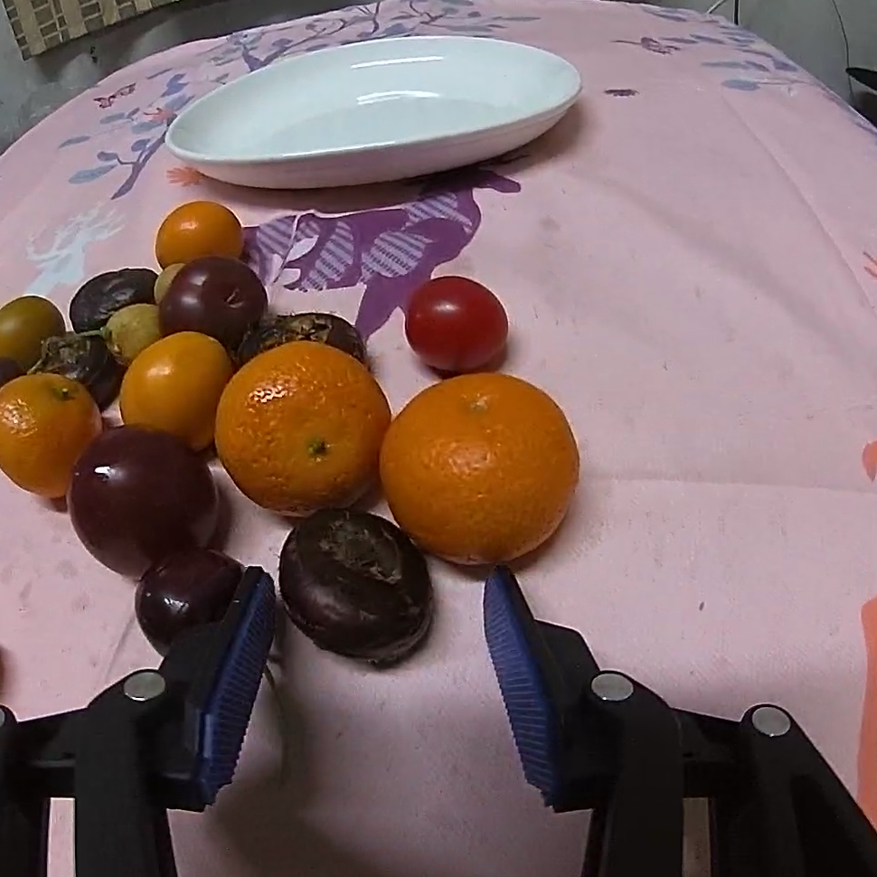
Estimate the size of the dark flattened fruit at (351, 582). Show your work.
Real size ≈ 3.5 cm
Edge pixels: (279, 559), (434, 610)
Apparent size = √((434 − 279)² + (610 − 559)²) = 163 px
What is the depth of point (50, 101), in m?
0.991
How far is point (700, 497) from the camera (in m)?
0.128
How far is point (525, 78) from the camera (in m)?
0.305
